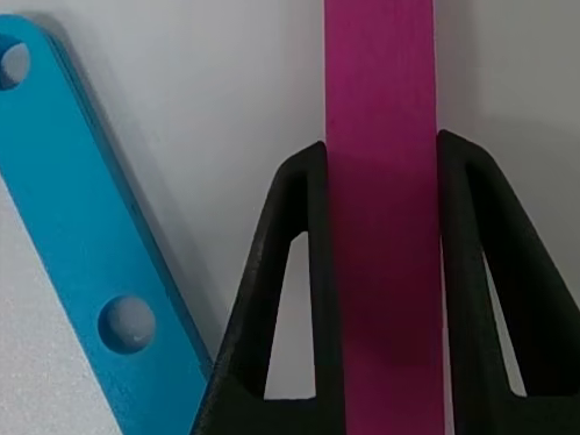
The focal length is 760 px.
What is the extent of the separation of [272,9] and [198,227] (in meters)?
0.04

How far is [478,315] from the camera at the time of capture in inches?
3.63

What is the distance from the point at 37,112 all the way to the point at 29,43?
0.039ft

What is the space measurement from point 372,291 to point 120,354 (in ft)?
0.15

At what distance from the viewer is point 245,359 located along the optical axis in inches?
3.71

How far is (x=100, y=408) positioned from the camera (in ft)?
0.45

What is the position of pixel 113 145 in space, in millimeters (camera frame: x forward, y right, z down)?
(137, -32, -13)

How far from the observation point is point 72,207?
0.431ft

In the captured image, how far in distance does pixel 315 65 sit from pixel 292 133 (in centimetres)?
1.2

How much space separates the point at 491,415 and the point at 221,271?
0.06 m

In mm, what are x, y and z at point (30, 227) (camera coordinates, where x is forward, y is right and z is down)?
(132, -44, 2)

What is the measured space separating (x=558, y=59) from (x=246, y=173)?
57 mm

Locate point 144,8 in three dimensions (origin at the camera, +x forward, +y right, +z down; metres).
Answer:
(0.137, -0.026, -0.038)

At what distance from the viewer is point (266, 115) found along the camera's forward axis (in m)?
0.13

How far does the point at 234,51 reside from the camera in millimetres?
134

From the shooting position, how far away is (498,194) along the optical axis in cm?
11.0

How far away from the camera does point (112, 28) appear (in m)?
0.14

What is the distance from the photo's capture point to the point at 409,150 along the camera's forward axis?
120mm
